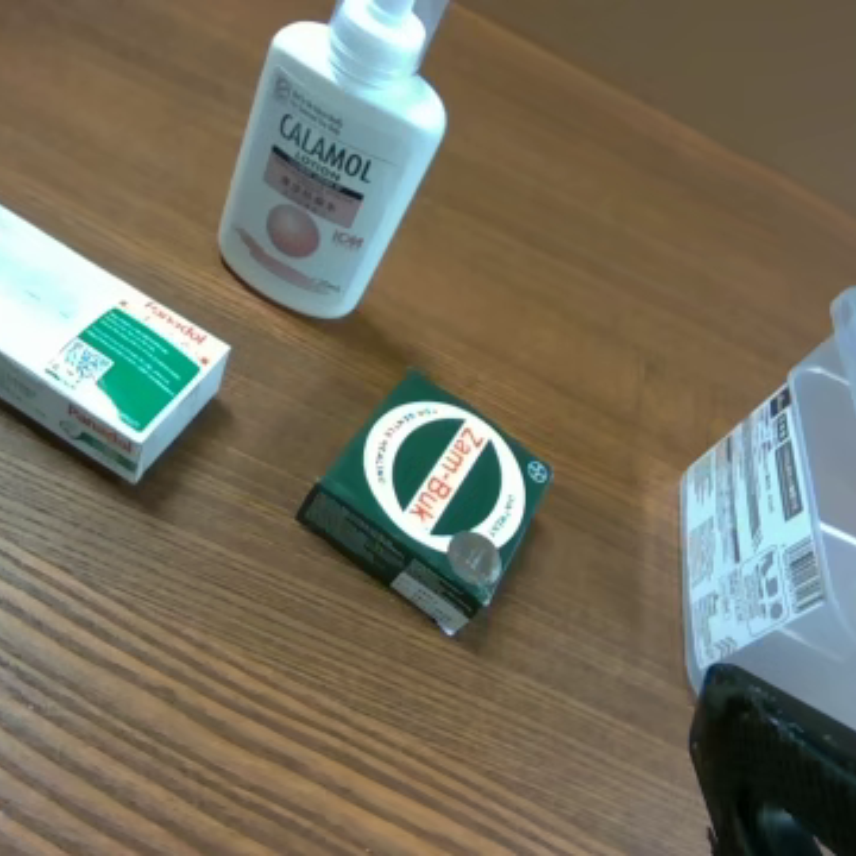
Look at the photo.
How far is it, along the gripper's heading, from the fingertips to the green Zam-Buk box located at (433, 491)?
Roughly 0.139 meters ahead of the tips.
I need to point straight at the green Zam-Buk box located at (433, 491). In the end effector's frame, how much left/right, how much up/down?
To line the gripper up with the green Zam-Buk box located at (433, 491) in its own frame, it should move 0.033 meters to the right and 0.052 meters down.
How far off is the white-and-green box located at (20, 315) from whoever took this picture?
Roughly 0.228 meters from the viewpoint.
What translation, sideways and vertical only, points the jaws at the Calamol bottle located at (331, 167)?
About 0.001 meters to the right and 0.038 meters up.
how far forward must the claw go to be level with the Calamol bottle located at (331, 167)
0.195 meters along the approach axis.
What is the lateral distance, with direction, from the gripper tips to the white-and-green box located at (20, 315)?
I'd say 0.091 meters to the left.
